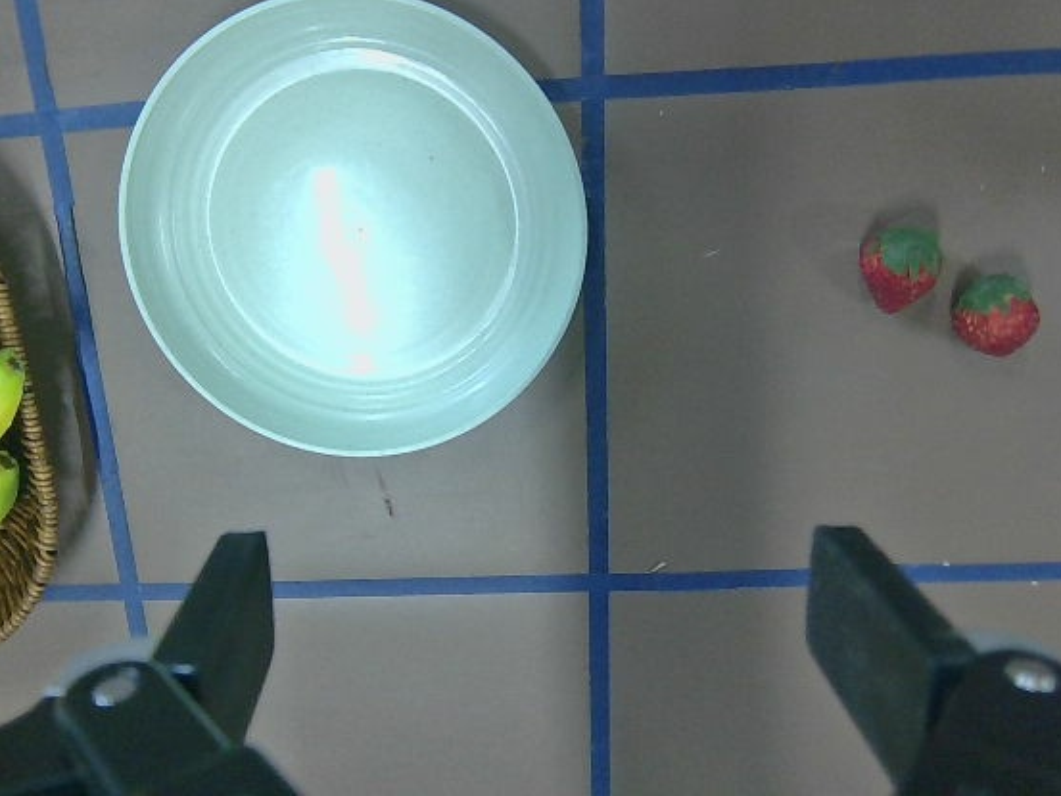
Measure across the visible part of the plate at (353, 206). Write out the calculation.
Physical size: about 19.4 cm
Edges: (119, 222), (586, 222)
Size in the image = 586 - 119 = 467 px
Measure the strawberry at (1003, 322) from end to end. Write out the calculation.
Physical size: about 3.1 cm
Edges: (968, 287), (1024, 343)
Size in the image = sqrt((1024 - 968)^2 + (343 - 287)^2) = 79 px
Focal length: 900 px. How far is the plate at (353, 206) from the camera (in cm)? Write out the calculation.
Depth = focal length * physical size / size in the image = 900 * 19.4 / 467 = 37.4 cm
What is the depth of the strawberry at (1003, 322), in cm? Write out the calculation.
Depth = focal length * physical size / size in the image = 900 * 3.1 / 79 = 35.3 cm
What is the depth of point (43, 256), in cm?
40.8
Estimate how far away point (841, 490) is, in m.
0.422
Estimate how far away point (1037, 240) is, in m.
0.386
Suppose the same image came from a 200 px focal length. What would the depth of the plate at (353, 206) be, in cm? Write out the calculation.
Depth = focal length * physical size / size in the image = 200 * 19.4 / 467 = 8.3 cm
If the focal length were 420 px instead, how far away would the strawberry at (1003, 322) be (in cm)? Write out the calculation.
Depth = focal length * physical size / size in the image = 420 * 3.1 / 79 = 16.5 cm
